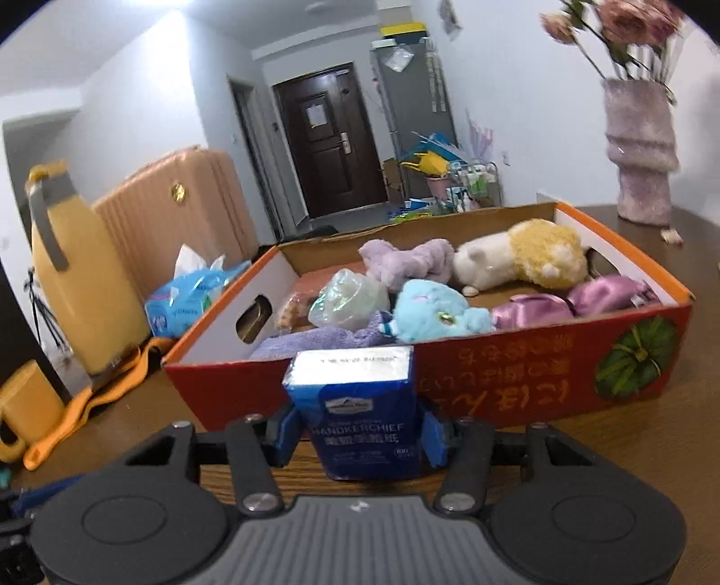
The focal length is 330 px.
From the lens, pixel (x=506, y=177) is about 1.61 m away.
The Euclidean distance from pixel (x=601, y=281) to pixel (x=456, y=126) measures 2.80 m.
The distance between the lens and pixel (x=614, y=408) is 0.16 m.
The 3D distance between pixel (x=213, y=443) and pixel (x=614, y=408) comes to 0.21 m.
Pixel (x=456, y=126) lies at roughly 2.36 m from the camera.
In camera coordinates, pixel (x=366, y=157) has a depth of 4.21 m.
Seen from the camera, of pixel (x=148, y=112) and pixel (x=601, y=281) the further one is pixel (x=148, y=112).
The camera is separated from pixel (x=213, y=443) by 0.09 m.
